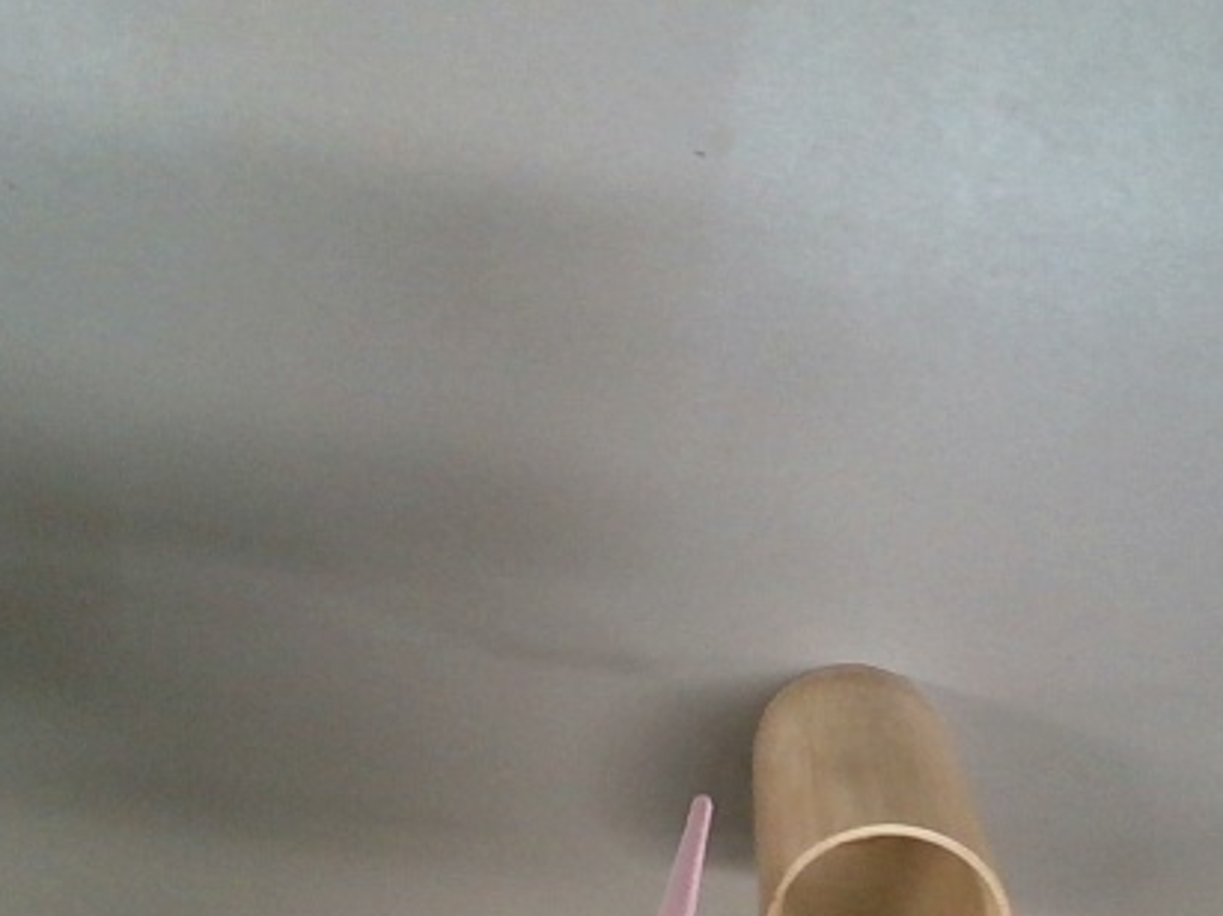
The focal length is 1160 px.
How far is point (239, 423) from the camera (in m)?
0.43
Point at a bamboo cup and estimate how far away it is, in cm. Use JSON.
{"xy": [879, 893], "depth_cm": 43.1}
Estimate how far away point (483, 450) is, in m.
0.43
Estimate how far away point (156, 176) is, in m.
0.40
